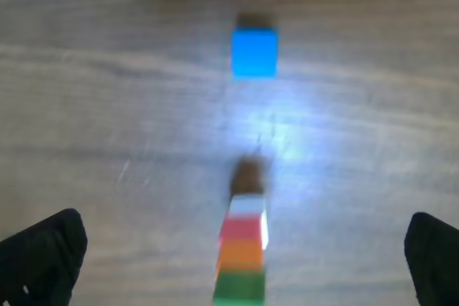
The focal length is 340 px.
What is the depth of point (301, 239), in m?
0.27
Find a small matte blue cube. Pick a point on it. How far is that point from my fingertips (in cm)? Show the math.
Where the fingertips would meet: at (244, 228), depth ≈ 9.9 cm
Small matte blue cube: at (253, 40), depth ≈ 19.7 cm
Ahead = object depth - fingertip depth = 19.7 - 9.9 = 9.8 cm
Right of the fingertips ≈ 0.5 cm
Down from the fingertips ≈ -8.0 cm
Total distance = √(ahead² + right² + down²) = √(9.8² + 0.5² + (-8.0)²) = 12.7 cm
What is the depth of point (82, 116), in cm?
24.8
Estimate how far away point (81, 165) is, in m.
0.26
